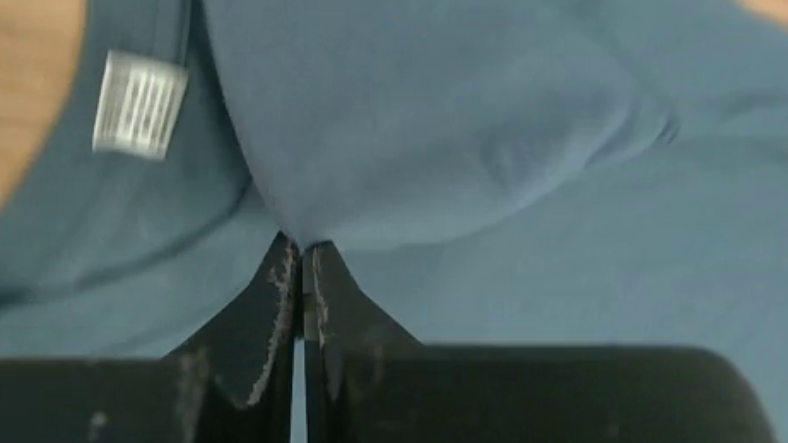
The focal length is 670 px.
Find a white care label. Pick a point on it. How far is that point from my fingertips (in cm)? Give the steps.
Where the fingertips would meet: pixel (304, 250), depth ≈ 14.9 cm
White care label: pixel (141, 88), depth ≈ 21.3 cm
Forward = object depth − fingertip depth = 21.3 − 14.9 = 6.4 cm
Right of the fingertips ≈ -5.3 cm
Down from the fingertips ≈ -4.4 cm
Straight-line distance = √(forward² + right² + down²) = √(6.4² + (-5.3)² + (-4.4)²) = 9.4 cm
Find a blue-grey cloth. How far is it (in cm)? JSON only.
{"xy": [472, 74], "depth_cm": 25.9}
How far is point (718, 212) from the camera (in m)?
0.321
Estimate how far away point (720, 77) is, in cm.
30.1
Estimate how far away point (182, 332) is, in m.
0.224
